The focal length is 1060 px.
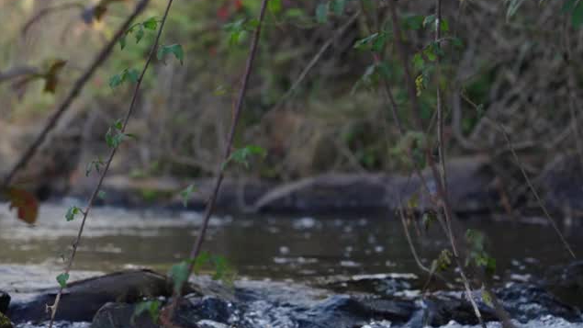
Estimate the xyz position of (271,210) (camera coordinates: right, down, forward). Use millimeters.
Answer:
(-153, 354, 8014)

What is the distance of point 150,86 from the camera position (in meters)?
9.59

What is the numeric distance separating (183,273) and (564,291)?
2663 millimetres

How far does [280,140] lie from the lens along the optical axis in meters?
8.75

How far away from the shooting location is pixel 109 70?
10.6 metres

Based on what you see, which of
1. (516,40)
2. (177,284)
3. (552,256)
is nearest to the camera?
(177,284)

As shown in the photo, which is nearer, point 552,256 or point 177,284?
point 177,284

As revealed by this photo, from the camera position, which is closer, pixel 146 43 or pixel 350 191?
pixel 350 191

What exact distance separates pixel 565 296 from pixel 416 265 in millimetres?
1136

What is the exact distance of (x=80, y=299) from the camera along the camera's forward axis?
4.25 meters

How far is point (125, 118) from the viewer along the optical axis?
10.1 feet

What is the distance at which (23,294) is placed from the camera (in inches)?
177

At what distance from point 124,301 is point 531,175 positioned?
12.7 feet

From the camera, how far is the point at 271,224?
7.31 meters

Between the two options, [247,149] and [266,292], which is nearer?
[247,149]

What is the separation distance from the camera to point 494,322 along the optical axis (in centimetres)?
403

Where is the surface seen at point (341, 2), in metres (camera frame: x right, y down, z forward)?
(0.15, -0.50, 3.26)

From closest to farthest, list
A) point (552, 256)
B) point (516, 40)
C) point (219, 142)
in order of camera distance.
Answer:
point (552, 256)
point (516, 40)
point (219, 142)

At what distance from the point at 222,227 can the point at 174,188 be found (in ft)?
4.00

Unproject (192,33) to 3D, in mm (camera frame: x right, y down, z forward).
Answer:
(-892, -1172, 9545)

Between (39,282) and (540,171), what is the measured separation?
367 centimetres

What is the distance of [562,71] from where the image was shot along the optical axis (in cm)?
665

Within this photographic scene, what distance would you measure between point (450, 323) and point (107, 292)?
138 centimetres
